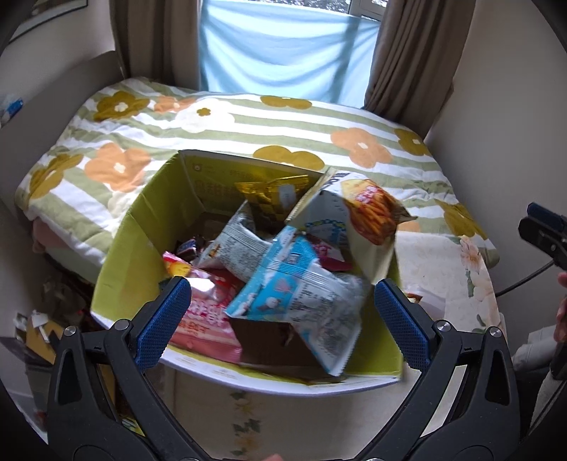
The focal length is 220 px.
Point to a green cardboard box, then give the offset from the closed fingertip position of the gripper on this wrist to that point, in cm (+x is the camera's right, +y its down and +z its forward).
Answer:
[134,244], offset (-17.4, -0.1, 8.3)

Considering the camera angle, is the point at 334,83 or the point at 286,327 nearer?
the point at 286,327

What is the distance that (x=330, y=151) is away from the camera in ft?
2.767

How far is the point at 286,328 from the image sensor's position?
0.215 metres

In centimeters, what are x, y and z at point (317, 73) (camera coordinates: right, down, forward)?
(22.1, -91.9, 118.8)

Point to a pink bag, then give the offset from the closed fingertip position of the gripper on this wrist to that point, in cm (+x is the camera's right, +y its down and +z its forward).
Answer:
(205, 312), offset (-8.1, 6.6, 7.3)

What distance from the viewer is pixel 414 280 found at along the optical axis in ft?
1.133

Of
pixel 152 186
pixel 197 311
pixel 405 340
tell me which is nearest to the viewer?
pixel 405 340

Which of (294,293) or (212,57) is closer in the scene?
(294,293)

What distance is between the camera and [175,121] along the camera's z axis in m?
0.836

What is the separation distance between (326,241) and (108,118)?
1.090 m

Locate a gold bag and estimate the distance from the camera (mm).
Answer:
(273, 191), 265 mm

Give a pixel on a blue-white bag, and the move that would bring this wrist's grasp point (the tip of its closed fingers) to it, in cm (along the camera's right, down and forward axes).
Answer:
(301, 294), offset (1.6, 3.0, 4.3)

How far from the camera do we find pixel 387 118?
48.56 inches

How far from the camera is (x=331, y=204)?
0.698ft

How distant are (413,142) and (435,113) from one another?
368mm

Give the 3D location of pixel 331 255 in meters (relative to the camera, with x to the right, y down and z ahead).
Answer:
(0.048, 0.039, 0.212)

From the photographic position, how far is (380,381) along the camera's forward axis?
0.483 ft

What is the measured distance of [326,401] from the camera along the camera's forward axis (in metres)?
0.216

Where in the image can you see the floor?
(76, 303)

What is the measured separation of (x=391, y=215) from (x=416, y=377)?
11.33 inches

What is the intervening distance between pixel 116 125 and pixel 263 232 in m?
0.921
